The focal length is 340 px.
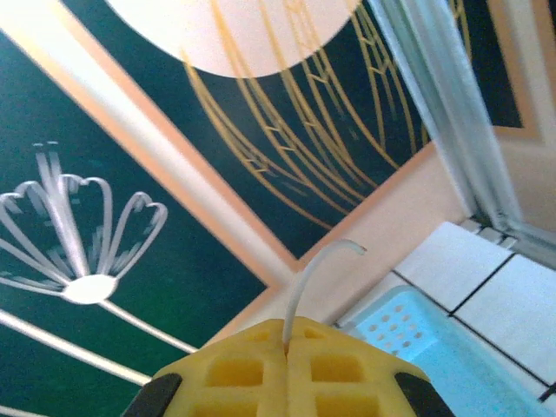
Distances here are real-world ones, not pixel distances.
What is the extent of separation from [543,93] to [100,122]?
36.7 centimetres

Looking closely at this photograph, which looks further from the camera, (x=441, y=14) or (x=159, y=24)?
(x=441, y=14)

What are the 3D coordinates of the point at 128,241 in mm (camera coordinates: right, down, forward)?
(-136, 27, 311)

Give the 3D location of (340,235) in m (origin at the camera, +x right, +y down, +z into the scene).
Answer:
(0.072, 0.027, 0.394)

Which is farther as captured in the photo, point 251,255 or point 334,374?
point 251,255

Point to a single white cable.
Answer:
(300,282)

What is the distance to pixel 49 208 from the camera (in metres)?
0.279

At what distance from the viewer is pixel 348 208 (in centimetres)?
38.5

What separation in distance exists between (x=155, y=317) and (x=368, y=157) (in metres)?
0.278

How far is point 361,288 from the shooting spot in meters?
0.429

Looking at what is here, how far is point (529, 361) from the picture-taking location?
0.293 meters

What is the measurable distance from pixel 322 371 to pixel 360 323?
262 mm

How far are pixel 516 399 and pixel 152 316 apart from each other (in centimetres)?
30.8

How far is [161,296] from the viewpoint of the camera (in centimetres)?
34.1

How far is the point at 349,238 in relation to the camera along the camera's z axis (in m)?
0.399

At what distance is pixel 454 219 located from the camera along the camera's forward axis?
44.7cm

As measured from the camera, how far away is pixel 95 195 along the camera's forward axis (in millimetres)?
288
